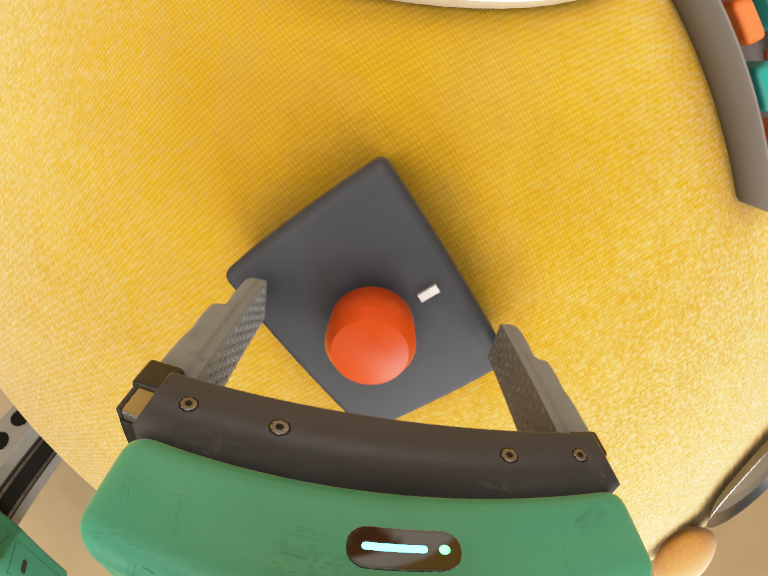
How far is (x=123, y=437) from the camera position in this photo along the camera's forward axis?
294 millimetres

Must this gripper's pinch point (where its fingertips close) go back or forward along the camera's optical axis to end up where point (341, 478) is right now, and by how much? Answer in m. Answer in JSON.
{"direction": "back", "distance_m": 0.105}

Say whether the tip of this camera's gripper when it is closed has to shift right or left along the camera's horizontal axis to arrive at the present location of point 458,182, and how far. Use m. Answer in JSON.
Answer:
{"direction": "right", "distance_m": 0.043}

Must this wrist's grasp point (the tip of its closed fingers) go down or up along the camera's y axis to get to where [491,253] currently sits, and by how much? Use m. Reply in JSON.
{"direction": "up", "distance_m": 0.036}

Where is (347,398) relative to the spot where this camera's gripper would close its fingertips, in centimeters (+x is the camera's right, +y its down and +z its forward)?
(-2.1, 4.8, 3.3)

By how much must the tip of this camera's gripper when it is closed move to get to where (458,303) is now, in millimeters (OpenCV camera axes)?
(37, -8, 8)

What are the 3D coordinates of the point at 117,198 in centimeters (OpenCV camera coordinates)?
(-18.5, -6.2, 19.3)

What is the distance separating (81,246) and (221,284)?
0.13 meters

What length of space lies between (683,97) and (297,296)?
28.5cm

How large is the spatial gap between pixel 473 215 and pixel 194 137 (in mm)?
174

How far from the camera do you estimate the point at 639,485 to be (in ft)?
1.08

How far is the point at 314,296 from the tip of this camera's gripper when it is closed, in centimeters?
3.6

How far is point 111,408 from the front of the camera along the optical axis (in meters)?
0.28

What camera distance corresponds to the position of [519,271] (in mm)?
213

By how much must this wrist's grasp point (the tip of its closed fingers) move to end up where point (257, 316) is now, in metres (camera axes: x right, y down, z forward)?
(-0.054, -0.003, -0.017)

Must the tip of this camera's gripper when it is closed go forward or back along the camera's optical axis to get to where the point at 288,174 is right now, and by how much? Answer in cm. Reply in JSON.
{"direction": "forward", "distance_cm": 2.6}

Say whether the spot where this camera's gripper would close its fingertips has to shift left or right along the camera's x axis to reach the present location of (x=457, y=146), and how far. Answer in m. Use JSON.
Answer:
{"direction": "right", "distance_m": 0.041}

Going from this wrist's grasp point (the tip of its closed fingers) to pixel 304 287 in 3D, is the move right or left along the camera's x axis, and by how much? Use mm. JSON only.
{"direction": "left", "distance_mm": 38}

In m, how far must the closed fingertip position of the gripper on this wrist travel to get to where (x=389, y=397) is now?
0.06

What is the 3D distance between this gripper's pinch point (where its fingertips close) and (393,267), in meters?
0.03
